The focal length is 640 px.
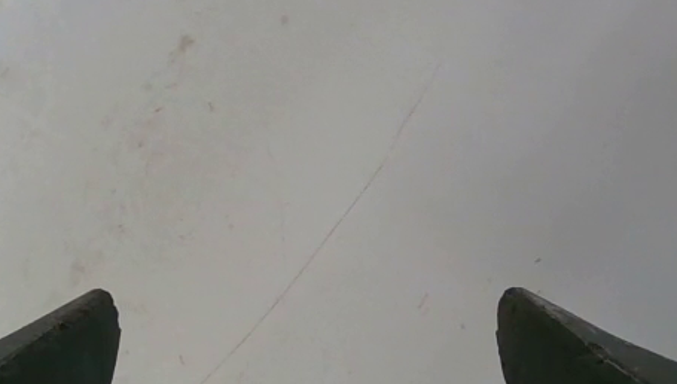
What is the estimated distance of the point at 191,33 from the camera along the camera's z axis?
0.447 meters

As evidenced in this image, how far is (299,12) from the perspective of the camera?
437mm

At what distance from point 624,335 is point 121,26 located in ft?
1.255

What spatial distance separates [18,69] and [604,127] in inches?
15.79

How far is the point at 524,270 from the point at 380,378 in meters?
0.099

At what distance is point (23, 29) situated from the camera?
0.476 meters

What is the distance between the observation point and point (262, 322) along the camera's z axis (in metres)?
0.369

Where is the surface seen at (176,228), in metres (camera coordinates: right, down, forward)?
(-0.102, 0.023, 0.399)

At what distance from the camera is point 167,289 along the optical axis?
1.268 ft

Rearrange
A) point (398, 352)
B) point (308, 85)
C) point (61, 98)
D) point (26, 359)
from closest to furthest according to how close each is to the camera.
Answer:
point (26, 359)
point (398, 352)
point (308, 85)
point (61, 98)

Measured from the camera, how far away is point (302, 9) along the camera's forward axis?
438 mm

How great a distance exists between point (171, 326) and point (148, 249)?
0.053 m

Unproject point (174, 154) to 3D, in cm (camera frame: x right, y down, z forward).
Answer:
(-10.8, -2.5, 41.7)

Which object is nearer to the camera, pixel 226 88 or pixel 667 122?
pixel 667 122

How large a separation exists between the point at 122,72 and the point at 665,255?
35.9 centimetres

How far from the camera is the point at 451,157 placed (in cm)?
38.4

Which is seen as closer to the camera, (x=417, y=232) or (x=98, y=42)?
(x=417, y=232)

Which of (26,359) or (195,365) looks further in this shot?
(195,365)

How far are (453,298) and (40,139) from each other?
30.0 centimetres

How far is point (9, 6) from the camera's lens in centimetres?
48.6

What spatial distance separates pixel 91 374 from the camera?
0.422 feet

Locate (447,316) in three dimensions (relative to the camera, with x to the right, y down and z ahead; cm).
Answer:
(5.9, 6.9, 35.3)

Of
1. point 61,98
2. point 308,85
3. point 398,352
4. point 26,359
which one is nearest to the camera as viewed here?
point 26,359
